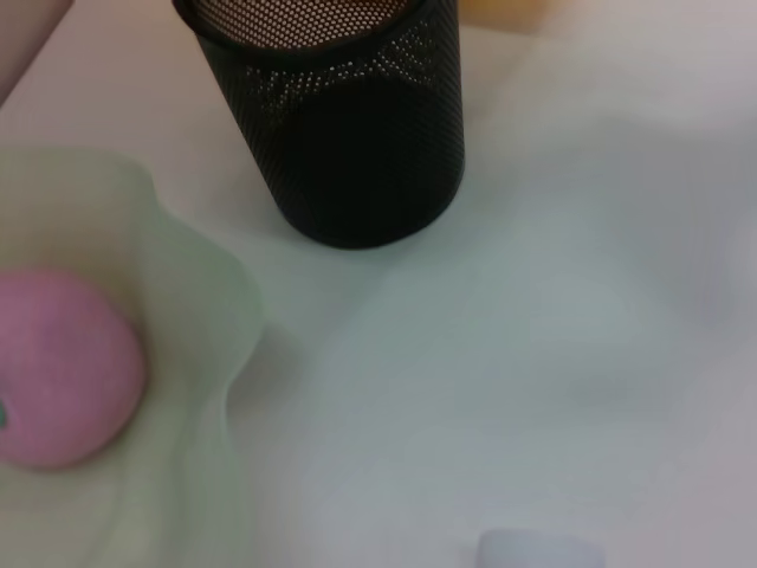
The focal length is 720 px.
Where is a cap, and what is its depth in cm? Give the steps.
Location: (538, 552)
Edge pixels: (477, 548), (600, 548)
Size in pixels = 600 - 477 = 123 px
True size ≈ 3.6 cm
Depth = focal length · true size / size in pixels = 720 · 3.6 / 123 = 21.1 cm
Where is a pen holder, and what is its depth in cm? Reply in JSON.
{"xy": [336, 120], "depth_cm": 20.7}
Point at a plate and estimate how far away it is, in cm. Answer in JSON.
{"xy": [178, 354], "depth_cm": 24.6}
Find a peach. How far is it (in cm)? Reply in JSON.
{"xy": [59, 367], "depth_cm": 22.0}
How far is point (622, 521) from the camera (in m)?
0.216
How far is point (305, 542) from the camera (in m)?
0.227
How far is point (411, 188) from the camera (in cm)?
24.7
